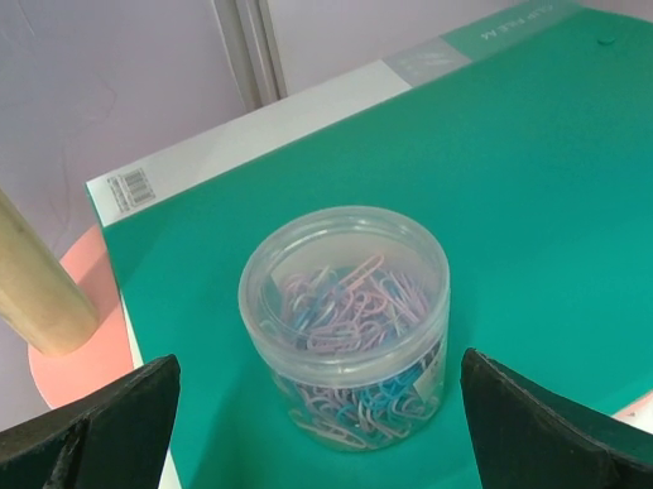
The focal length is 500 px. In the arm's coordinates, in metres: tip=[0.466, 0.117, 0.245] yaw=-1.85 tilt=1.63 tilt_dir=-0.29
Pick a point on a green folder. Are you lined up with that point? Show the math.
Green folder: at (557, 161)
Going straight down, the gripper lands at: (318, 366)
Offset right in the image ≈ 0.107 m
Offset up in the image ≈ 0.112 m
Image right, in the arm's axes = (cos(yaw), sin(yaw)) = (cos(-1.85), sin(-1.85)) = (-0.276, -0.961)
Image up, in the arm's axes = (-sin(yaw), cos(yaw)) = (0.961, -0.276)
Move = offset right · image right + offset up · image up = 0.107 · (-0.276, -0.961) + 0.112 · (0.961, -0.276) = (0.078, -0.134) m
Target = tip + move = (0.466, 0.117) + (0.078, -0.134) = (0.544, -0.017) m
Distance to move = √(0.078² + (-0.134)²) = 0.155 m
Lined up (within 0.02 m)? 0.155 ≥ 0.02, so no
